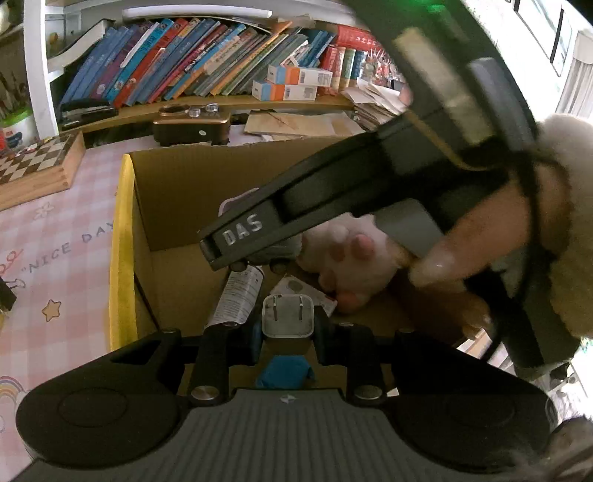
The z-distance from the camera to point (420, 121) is 6.5 centimeters.
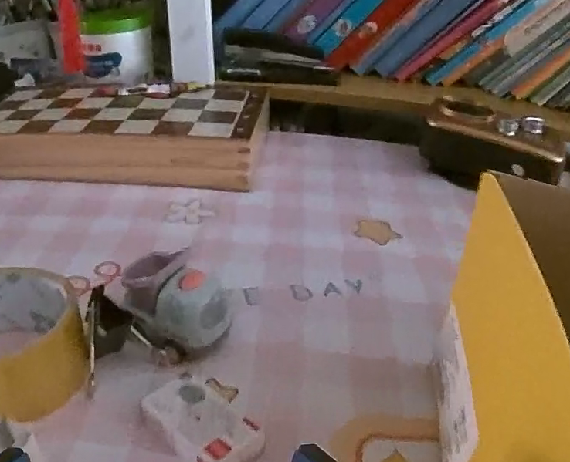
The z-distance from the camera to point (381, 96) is 60.1 centimeters.
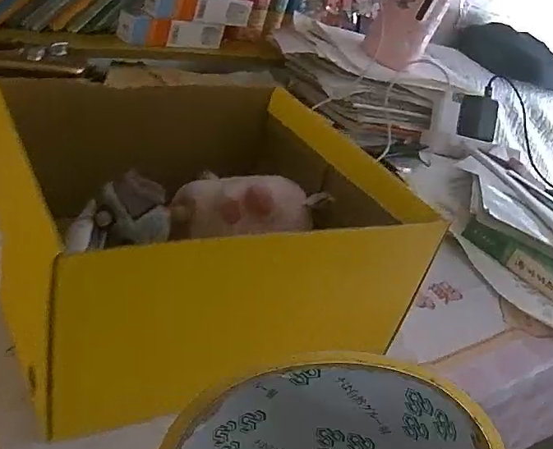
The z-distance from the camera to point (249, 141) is 52.2 centimeters.
